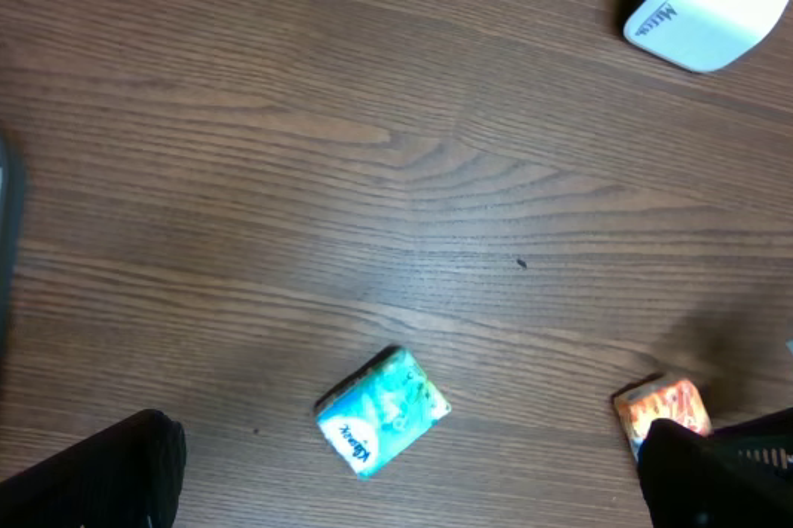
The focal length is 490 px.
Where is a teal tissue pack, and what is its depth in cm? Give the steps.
Position in the image: (386, 406)
Edge pixels: (335, 447), (424, 375)
Size in pixels = sqrt((424 - 335)^2 + (447 - 375)^2) = 114 px
Physical size: about 7.3 cm
Depth = focal length * physical size / size in pixels = 490 * 7.3 / 114 = 31.4 cm
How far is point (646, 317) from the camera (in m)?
0.373
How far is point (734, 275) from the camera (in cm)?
38.8
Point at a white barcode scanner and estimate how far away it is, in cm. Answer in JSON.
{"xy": [697, 31], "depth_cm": 34.3}
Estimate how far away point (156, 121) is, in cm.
31.7
